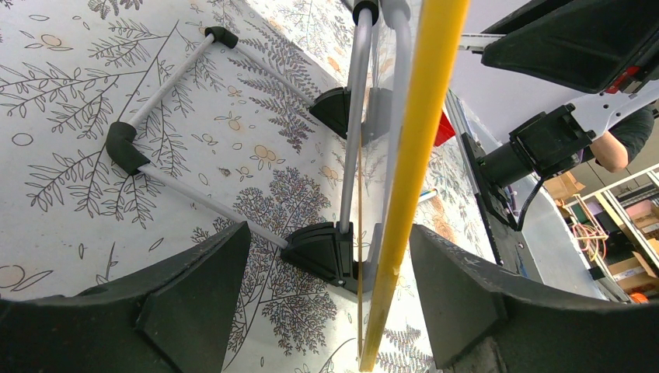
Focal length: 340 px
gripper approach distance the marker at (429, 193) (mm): 154
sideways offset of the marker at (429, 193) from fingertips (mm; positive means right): 111
